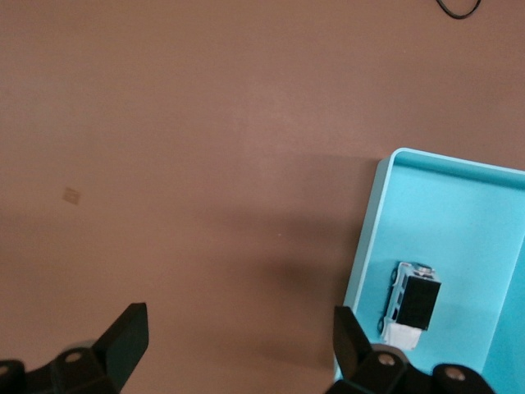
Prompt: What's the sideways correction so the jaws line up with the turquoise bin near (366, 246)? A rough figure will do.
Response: Right: 6 in.

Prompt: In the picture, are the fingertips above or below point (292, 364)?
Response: Above.

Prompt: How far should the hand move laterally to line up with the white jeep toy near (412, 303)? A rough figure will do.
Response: Right: 8 in.

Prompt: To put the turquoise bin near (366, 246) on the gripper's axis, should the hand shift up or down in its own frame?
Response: Down.

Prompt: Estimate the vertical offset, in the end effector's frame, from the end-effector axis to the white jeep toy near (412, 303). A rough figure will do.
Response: Down: 4 in.

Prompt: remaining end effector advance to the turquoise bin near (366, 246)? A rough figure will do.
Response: 9 in.

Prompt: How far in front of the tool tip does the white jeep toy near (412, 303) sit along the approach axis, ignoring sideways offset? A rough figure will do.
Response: 10 in.

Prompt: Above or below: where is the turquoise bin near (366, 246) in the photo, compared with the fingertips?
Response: Above.

